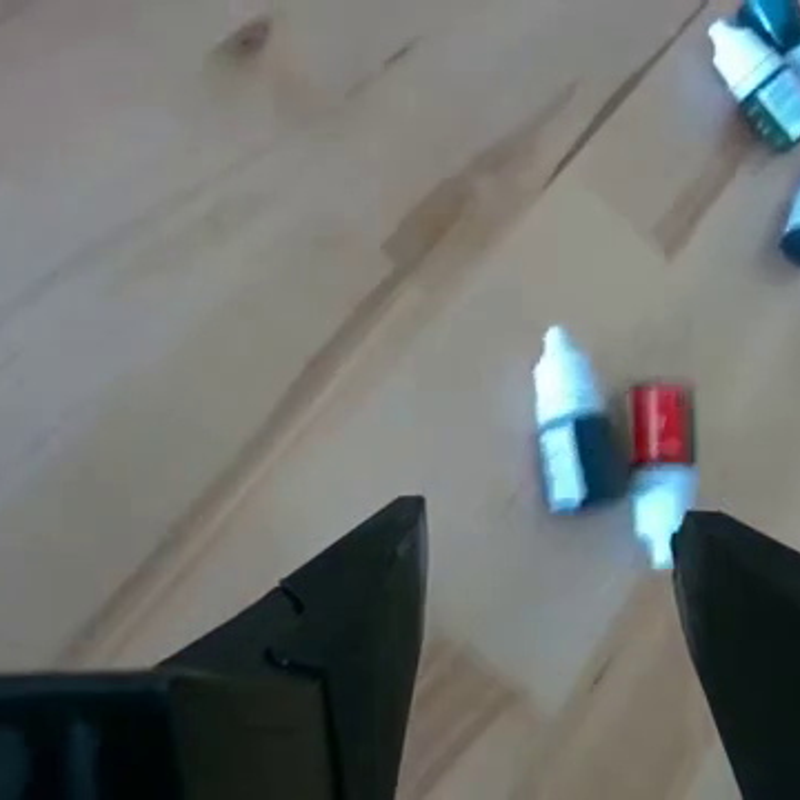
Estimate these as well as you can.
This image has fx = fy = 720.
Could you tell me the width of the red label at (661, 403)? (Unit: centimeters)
around 1.7 cm

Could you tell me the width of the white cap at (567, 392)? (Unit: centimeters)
around 1.6 cm

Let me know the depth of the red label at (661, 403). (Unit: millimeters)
around 204 mm

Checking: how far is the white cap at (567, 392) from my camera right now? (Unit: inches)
around 7.9 in

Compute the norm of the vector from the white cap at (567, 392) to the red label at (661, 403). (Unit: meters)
around 0.028 m

